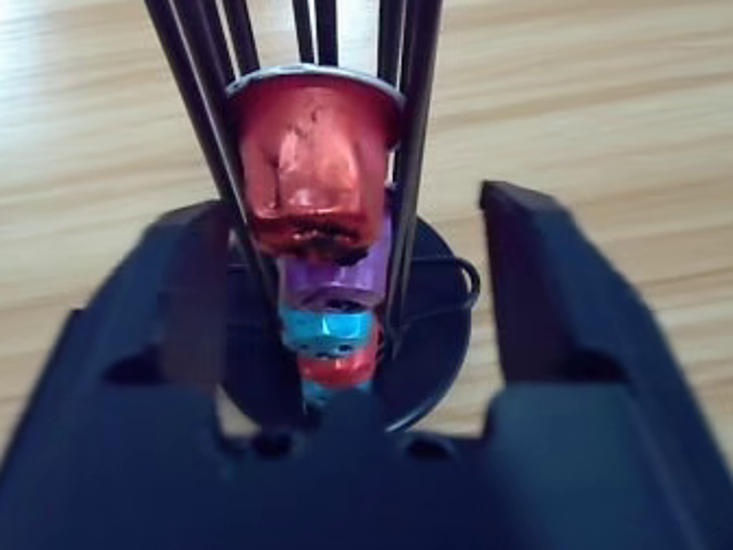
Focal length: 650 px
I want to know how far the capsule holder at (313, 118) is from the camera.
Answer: Around 4.2 inches.
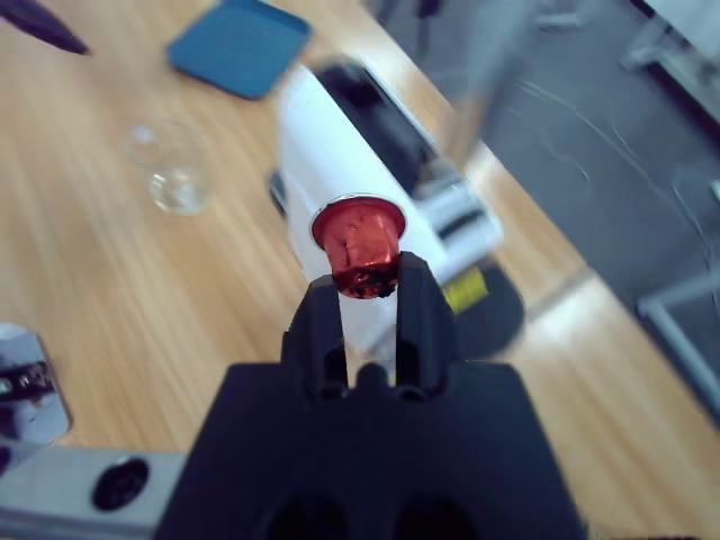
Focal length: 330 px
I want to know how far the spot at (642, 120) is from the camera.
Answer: Around 92.4 inches.
